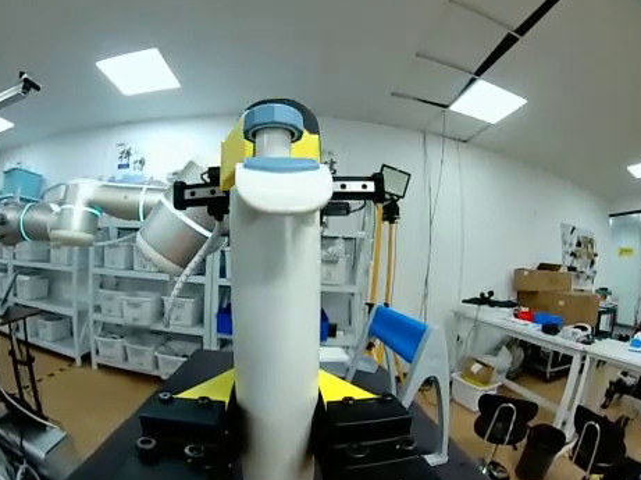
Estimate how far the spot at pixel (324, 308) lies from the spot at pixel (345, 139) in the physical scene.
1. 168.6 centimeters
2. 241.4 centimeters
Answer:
1
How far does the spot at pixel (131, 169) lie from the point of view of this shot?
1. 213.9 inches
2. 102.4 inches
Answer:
2
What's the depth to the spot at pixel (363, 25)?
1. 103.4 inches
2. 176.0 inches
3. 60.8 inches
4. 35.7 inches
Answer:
3
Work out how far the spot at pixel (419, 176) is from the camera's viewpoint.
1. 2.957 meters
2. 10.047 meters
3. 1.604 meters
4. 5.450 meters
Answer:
1
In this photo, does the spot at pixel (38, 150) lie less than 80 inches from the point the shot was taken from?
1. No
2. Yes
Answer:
1
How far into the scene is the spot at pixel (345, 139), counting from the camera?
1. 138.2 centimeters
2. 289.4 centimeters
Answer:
2
